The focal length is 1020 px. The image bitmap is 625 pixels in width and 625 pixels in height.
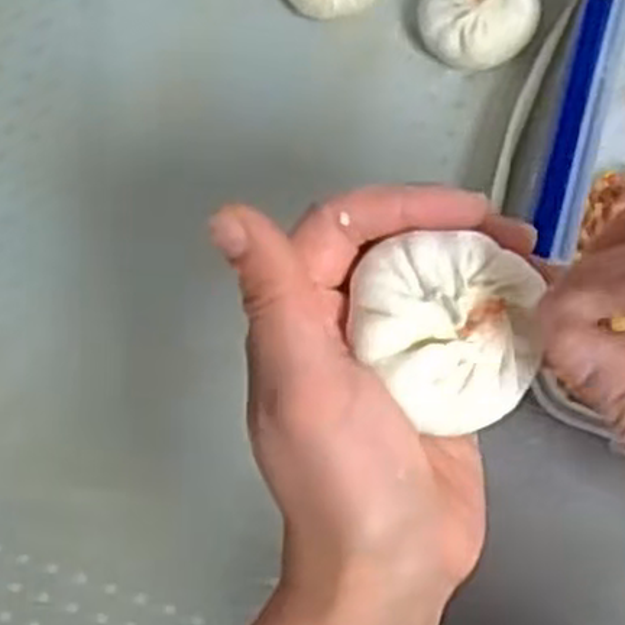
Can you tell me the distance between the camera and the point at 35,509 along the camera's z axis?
1.969 ft

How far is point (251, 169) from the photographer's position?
604 millimetres

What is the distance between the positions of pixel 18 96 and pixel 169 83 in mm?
97

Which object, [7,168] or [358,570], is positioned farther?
[7,168]

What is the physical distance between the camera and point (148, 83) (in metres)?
0.615

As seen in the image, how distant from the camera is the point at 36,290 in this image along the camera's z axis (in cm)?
60.3

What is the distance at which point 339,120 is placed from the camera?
61.1 cm

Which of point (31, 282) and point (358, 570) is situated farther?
point (31, 282)

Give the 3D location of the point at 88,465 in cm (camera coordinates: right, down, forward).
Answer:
(-13.2, 9.0, 59.5)

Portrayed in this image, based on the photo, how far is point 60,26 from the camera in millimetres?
626

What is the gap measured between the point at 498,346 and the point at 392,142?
32.0 centimetres

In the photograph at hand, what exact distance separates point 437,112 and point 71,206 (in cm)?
22.1

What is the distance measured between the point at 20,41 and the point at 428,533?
0.453 metres

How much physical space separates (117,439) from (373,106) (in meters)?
0.249

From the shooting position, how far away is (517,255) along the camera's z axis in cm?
31.6

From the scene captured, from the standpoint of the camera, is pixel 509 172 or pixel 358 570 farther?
pixel 509 172

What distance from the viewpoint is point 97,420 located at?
1.949 feet

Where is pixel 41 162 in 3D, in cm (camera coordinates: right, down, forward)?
(-15.9, -8.8, 59.0)

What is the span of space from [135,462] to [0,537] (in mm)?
96

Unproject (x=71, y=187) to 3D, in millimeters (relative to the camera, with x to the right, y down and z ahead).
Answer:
(-140, -73, 585)

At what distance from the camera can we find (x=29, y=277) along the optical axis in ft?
1.979
